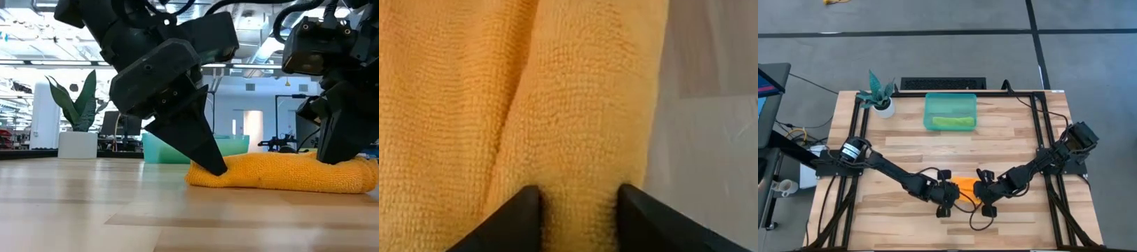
1. Could you work out how far sideways the hand must move to line up with the orange towel at (503, 99)? Round it.
left: 0.02m
2. How far forward along the approach axis does the orange towel at (503, 99) sit relative to the gripper's fingertips? Round it.
about 0.02m
